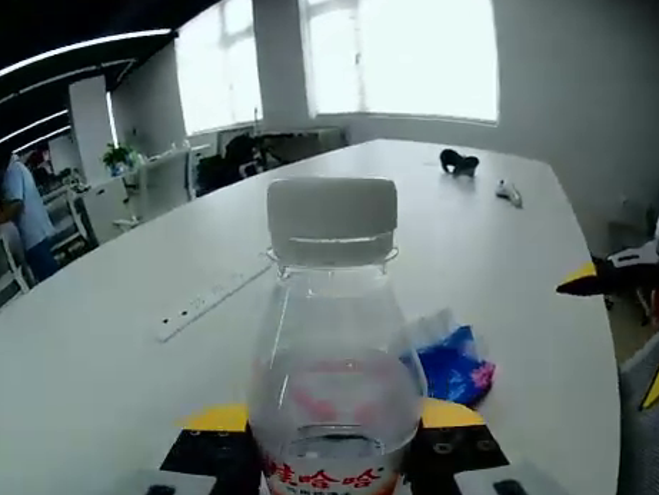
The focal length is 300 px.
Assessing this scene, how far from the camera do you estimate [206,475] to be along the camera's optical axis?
5.6cm

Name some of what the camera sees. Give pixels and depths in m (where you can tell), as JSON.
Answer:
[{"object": "white table", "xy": [95, 366], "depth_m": 0.314}, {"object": "blue packet", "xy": [455, 361], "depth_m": 0.275}, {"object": "clear water bottle", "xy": [333, 395]}, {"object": "white power strip", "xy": [212, 302], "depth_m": 0.441}]

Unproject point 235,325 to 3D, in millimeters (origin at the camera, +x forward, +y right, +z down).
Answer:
(390, -129, 105)

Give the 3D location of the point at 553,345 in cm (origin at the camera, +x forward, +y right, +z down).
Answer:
(29.6, 29.1, 11.8)

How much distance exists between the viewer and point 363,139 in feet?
8.44

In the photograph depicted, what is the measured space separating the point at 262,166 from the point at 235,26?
1.91 metres

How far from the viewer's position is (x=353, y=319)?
0.240 feet

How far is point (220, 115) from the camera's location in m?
3.46

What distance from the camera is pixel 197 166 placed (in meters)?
2.56

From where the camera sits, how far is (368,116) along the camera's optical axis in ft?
8.05

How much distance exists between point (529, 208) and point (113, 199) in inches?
122.53

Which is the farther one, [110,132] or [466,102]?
[110,132]

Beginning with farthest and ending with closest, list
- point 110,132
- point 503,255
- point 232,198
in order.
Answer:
point 110,132, point 232,198, point 503,255

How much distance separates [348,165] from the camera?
1.23 metres

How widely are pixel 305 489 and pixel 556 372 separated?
34.3 centimetres

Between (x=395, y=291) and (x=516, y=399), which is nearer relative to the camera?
(x=516, y=399)

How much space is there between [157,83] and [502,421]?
5.48 metres

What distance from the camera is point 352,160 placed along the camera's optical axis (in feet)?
4.30
